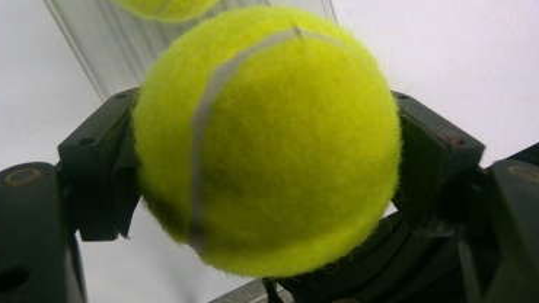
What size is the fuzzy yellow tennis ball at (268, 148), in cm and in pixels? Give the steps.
Physical span ≈ 5.4 cm
Endpoints: (252, 7), (284, 275)
Span in pixels = √((284 − 252)² + (275 − 7)²) = 270 px
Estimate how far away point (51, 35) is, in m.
0.177
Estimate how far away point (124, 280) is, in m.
0.230
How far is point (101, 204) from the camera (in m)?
0.074
